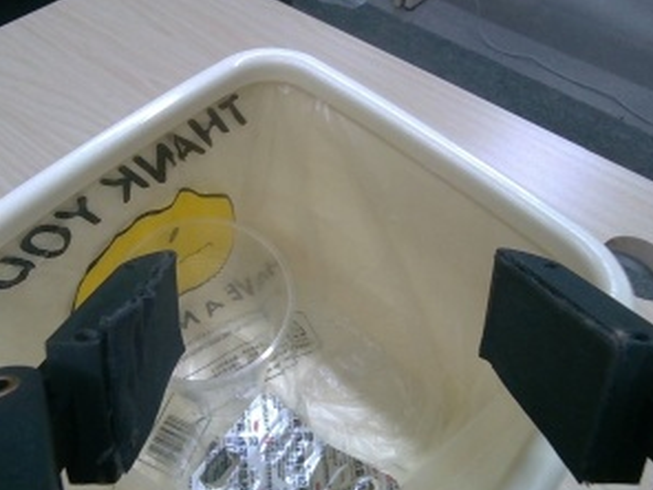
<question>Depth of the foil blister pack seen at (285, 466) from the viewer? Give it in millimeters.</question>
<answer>That's 234 millimeters.</answer>
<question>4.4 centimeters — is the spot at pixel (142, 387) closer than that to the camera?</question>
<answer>no</answer>
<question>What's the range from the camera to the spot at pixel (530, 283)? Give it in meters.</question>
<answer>The depth is 0.088 meters.</answer>
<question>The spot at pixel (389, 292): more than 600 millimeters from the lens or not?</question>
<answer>no</answer>
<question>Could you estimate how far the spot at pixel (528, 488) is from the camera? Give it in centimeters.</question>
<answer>About 10.6 centimeters.</answer>
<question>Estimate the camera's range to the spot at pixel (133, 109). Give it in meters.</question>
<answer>About 0.371 meters.</answer>
